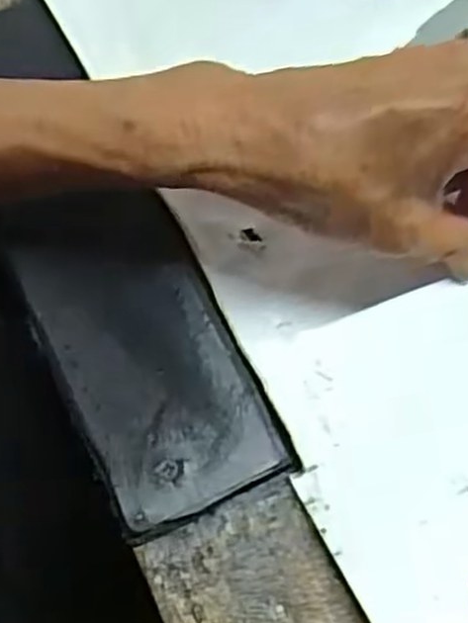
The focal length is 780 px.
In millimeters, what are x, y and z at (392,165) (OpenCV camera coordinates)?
(45, -42, 227)

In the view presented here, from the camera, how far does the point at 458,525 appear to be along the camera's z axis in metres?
0.251

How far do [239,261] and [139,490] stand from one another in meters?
0.091

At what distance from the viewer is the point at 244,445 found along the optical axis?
0.833 feet

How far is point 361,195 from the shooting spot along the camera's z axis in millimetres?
228

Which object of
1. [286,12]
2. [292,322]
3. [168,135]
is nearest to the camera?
[168,135]

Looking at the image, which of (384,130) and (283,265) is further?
(283,265)

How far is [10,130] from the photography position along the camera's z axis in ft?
0.754

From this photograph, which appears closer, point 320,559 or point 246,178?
point 246,178

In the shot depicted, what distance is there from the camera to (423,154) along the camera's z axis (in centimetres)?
22.6

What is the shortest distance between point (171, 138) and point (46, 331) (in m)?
0.086

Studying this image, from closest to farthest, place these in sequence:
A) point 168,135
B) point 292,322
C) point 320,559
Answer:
1. point 168,135
2. point 320,559
3. point 292,322

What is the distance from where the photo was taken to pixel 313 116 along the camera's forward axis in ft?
0.731

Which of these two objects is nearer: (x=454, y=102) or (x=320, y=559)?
(x=454, y=102)

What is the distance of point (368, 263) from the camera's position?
0.959ft

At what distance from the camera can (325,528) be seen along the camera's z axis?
24.9cm

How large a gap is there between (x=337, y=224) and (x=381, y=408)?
71mm

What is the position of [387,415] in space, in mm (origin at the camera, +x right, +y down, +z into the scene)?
(52, 36, 268)

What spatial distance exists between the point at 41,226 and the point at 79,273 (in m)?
0.022

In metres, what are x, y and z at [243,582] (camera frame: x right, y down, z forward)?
(0.003, 0.087, 0.249)

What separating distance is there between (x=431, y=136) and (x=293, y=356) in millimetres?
89

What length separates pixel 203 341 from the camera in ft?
0.881

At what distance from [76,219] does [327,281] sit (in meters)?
0.093
